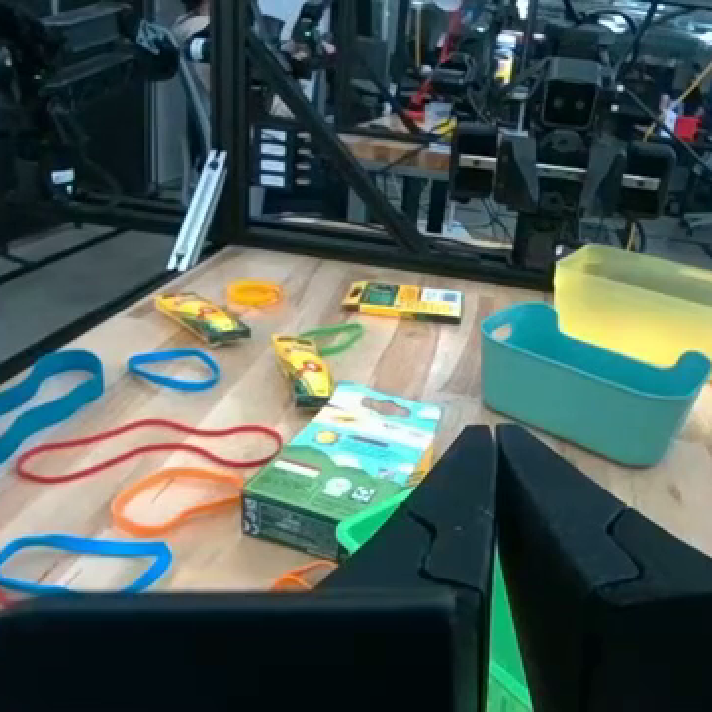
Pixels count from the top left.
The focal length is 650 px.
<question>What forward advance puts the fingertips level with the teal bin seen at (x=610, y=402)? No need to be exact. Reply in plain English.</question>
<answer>Along the tool axis, the teal bin seen at (x=610, y=402) sits beyond the tool tip by 28 centimeters.</answer>
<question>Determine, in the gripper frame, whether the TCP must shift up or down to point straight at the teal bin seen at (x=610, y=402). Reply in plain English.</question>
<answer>For pointing at the teal bin seen at (x=610, y=402), the required vertical shift in the gripper frame is down.</answer>
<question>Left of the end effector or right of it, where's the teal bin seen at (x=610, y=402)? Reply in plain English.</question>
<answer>For alignment with the teal bin seen at (x=610, y=402), the direction of travel is right.</answer>
